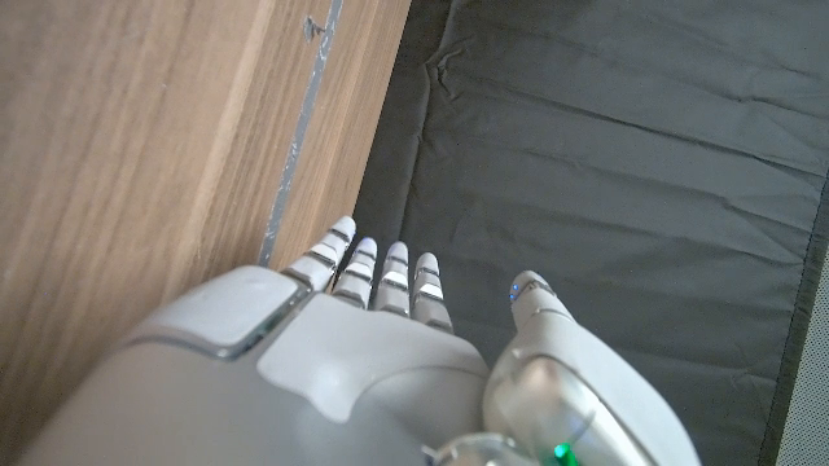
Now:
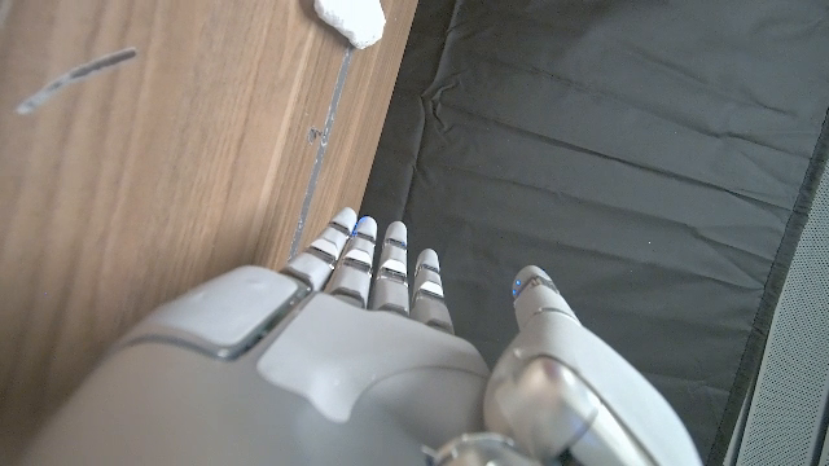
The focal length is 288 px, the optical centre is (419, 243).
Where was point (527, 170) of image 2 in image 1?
[542, 139]
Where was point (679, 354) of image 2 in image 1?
[717, 338]
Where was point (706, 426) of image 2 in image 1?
[753, 420]
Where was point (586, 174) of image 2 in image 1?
[605, 142]
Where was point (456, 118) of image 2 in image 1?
[464, 85]
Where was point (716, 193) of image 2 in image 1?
[745, 160]
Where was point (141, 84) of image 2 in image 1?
out of view
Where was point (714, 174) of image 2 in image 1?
[741, 140]
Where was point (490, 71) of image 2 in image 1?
[498, 37]
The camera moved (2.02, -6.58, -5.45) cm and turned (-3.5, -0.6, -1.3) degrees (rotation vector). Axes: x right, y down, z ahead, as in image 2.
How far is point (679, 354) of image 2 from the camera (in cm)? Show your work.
Match in image 1: (717, 338)
Lens distortion: small, but non-square pixels can throw off triangulation
Estimated depth ≈ 57.9 cm
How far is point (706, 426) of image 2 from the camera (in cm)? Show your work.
Match in image 1: (753, 420)
Lens distortion: small, but non-square pixels can throw off triangulation
Estimated depth ≈ 59.1 cm
